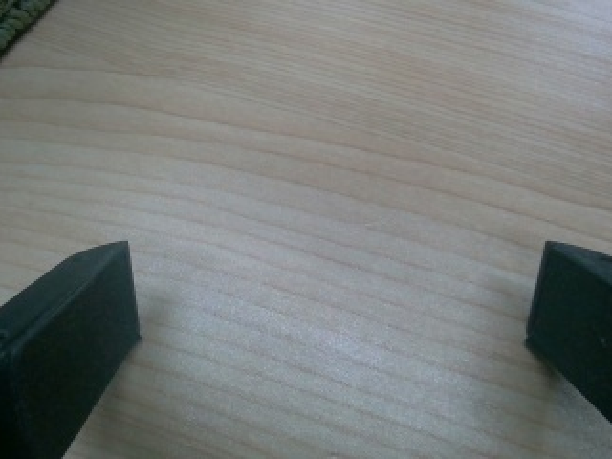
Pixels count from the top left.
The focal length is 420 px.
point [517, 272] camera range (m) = 0.106
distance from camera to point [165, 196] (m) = 0.114
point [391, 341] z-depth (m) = 0.098
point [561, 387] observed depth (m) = 0.094
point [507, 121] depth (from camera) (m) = 0.128
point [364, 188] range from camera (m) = 0.116
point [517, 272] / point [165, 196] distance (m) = 0.095
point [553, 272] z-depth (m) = 0.081
